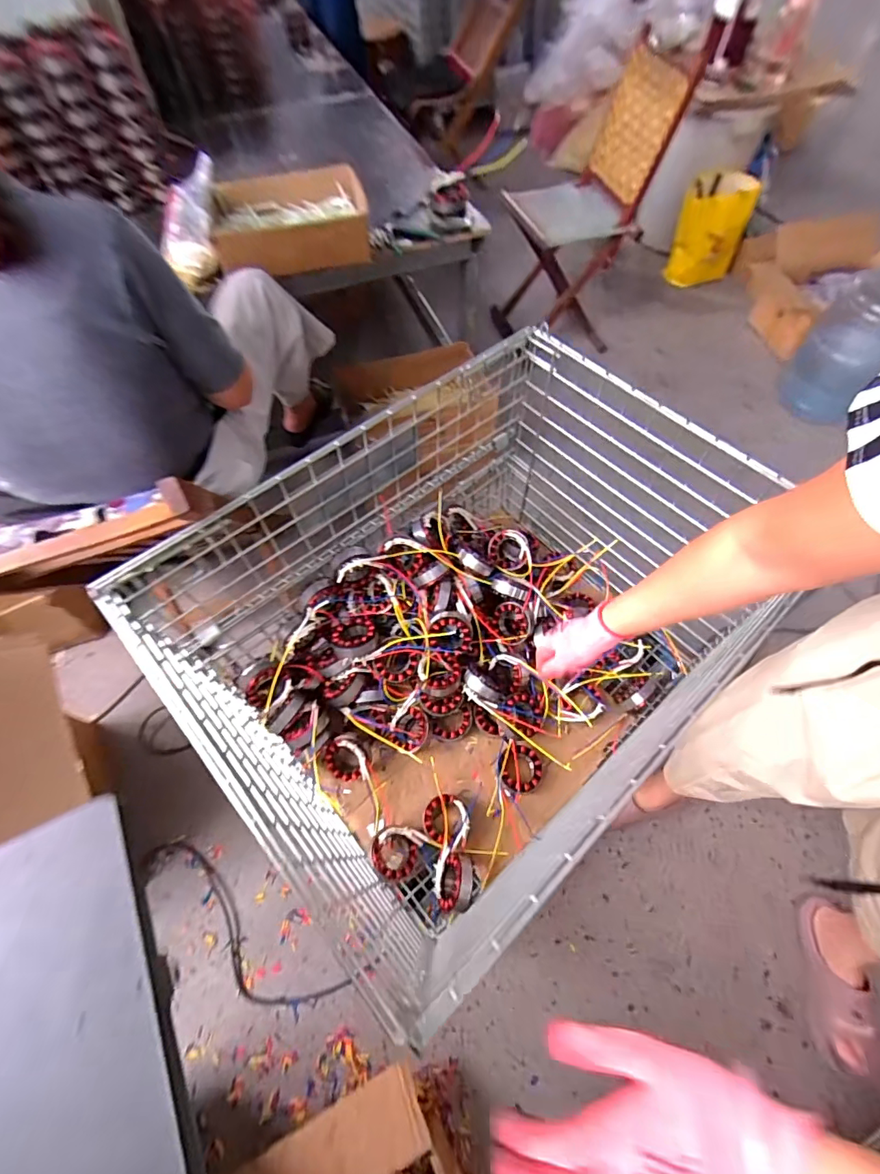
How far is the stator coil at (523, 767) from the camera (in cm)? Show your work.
Edge pixels: (514, 740), (514, 795)
Actual size ≈ 10.5 cm
Size in the image = 795 - 740 = 55 px
Focal length ≈ 480 px
Depth = focal length * actual size / size in the image = 480 * 10.5 / 55 = 91.6 cm
